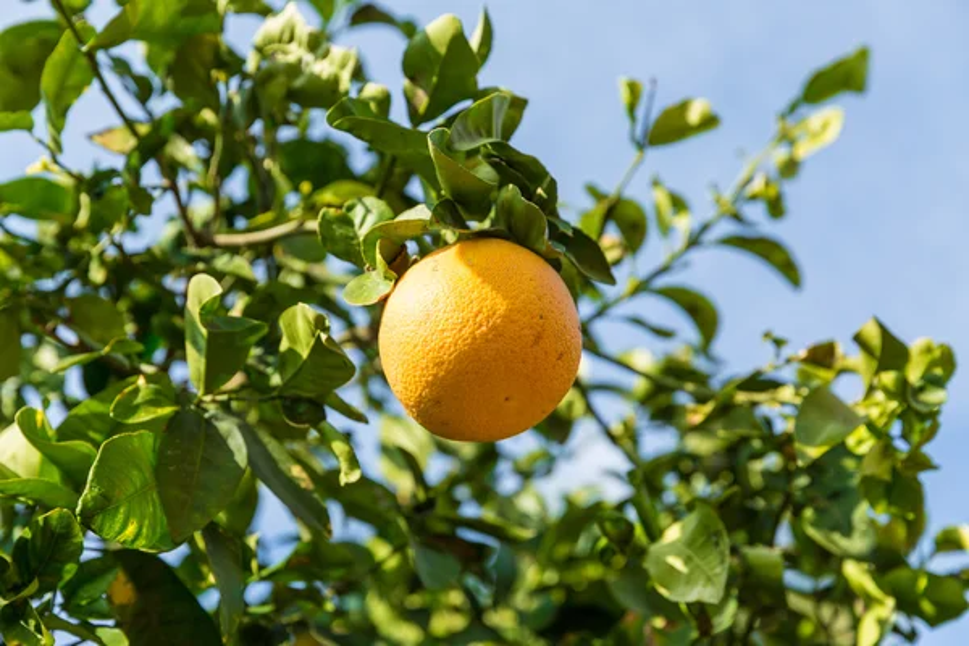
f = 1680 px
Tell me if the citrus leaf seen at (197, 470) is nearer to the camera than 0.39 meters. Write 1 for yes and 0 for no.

0

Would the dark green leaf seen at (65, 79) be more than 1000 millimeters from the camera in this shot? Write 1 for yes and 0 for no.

0

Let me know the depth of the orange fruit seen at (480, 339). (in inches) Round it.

Its depth is about 26 inches.

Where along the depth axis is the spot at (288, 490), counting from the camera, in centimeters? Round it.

The camera is 74 centimeters from the spot at (288, 490).

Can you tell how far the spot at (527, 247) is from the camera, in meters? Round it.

Around 0.70 meters.

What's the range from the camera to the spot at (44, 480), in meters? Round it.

Roughly 0.69 meters from the viewpoint.

